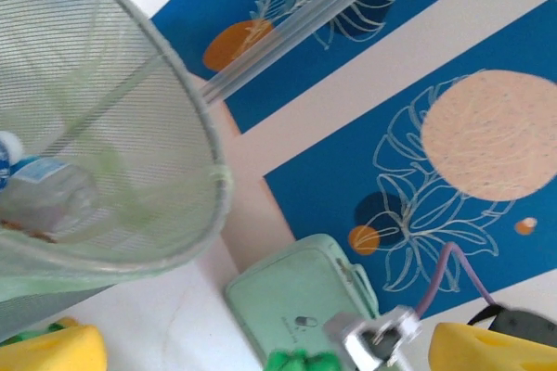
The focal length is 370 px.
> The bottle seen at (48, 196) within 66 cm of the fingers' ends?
Yes
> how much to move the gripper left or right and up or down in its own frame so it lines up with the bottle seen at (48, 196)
19.5 cm left, 6.1 cm down
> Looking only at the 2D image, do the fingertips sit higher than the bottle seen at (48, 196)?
No
